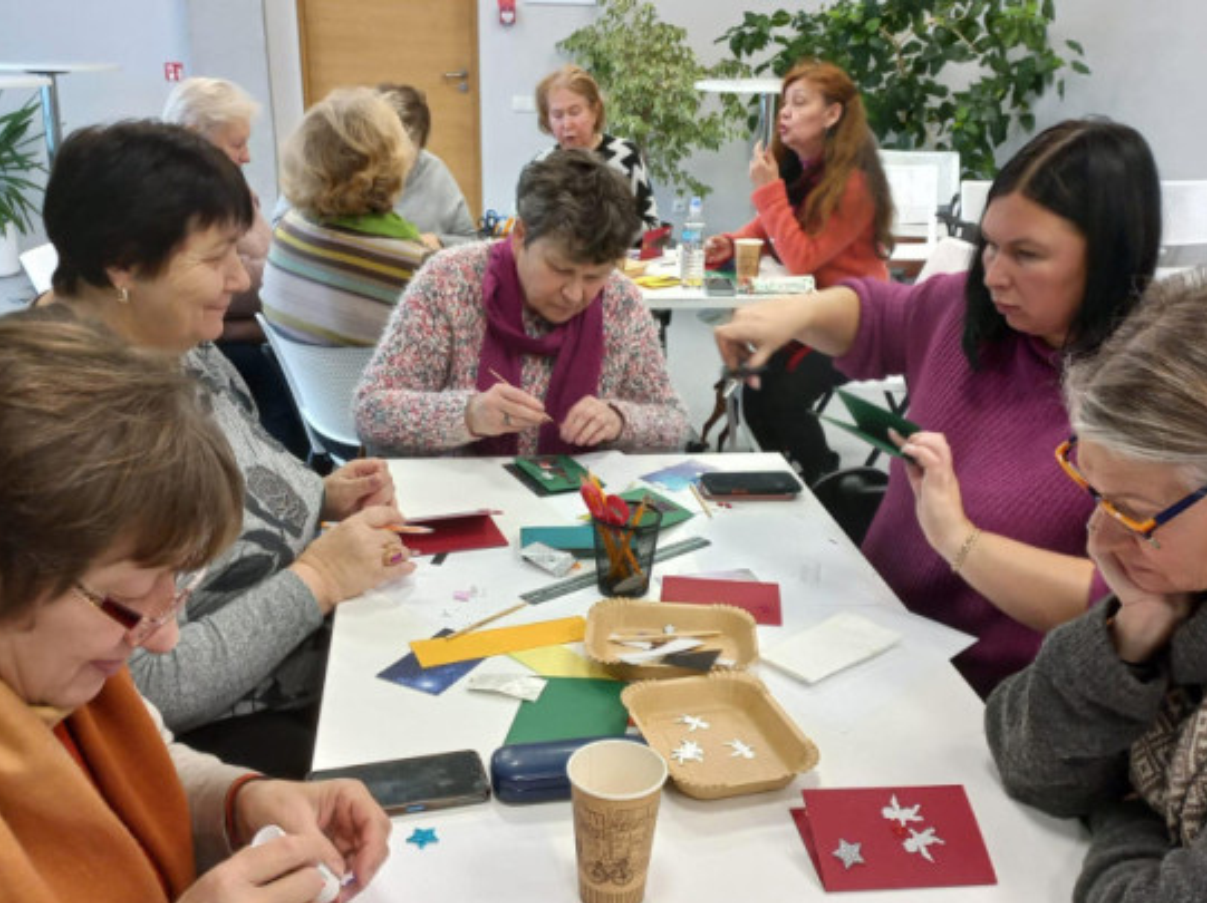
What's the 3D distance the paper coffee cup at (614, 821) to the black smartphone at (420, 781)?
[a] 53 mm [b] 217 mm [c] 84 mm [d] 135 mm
[b] 217 mm
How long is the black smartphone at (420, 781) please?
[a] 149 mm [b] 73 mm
[a] 149 mm
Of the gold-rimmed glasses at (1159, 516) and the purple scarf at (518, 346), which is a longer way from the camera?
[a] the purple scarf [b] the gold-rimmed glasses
[a] the purple scarf
